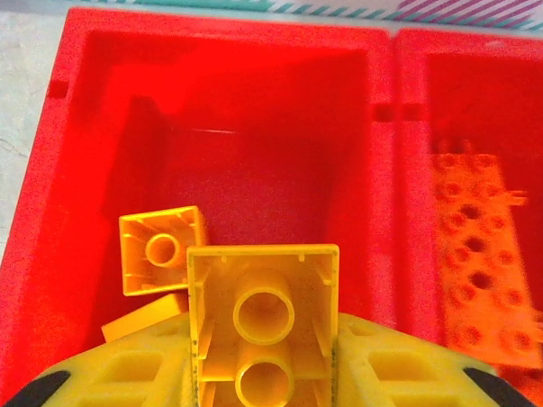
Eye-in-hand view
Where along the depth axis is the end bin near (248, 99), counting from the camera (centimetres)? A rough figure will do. 16 centimetres
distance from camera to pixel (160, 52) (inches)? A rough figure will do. 5 inches
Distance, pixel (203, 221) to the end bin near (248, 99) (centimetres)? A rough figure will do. 6 centimetres
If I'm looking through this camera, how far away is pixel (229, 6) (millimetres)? 240 millimetres
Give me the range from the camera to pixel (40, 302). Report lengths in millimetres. 111 millimetres
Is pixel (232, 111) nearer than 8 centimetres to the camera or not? no
